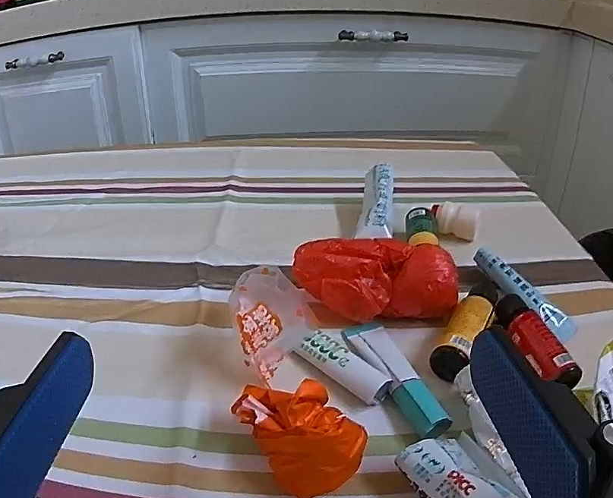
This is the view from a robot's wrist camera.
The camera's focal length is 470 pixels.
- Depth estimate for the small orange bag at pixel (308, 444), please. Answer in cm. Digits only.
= 17.3
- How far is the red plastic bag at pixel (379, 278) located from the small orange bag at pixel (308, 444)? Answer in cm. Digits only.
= 12.0
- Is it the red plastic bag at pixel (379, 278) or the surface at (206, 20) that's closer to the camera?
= red plastic bag at pixel (379, 278)
